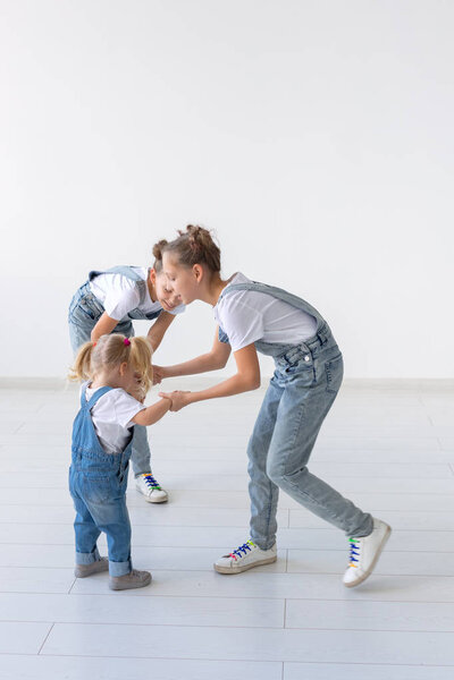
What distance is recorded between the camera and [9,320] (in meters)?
4.39

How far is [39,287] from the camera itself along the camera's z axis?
14.3ft

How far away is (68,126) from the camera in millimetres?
4188

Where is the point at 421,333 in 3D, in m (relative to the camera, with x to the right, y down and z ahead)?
(1.05, -0.03, 4.28)

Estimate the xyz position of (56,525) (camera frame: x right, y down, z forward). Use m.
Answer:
(-0.55, 0.60, 2.56)

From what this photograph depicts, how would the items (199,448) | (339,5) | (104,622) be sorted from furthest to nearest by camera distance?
(339,5), (199,448), (104,622)

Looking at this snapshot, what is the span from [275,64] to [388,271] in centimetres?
123

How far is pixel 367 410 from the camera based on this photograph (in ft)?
12.8

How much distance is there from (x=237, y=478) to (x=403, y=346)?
5.49ft

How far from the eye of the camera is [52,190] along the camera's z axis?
4246mm

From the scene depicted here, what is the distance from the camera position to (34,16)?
162 inches

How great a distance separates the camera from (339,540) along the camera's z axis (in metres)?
2.44

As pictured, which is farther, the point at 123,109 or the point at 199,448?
the point at 123,109

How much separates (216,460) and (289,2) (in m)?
2.37

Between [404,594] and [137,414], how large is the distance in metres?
0.85

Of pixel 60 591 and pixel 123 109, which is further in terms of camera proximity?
pixel 123 109

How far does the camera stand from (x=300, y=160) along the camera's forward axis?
4.15 m

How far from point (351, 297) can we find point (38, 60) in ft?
6.75

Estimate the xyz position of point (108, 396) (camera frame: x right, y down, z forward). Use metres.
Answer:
(-0.31, 0.14, 2.06)

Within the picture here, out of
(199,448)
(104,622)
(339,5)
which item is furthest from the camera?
(339,5)

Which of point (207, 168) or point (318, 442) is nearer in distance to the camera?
point (318, 442)

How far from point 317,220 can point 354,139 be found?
45 centimetres

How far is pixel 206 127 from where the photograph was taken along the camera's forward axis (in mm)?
4152
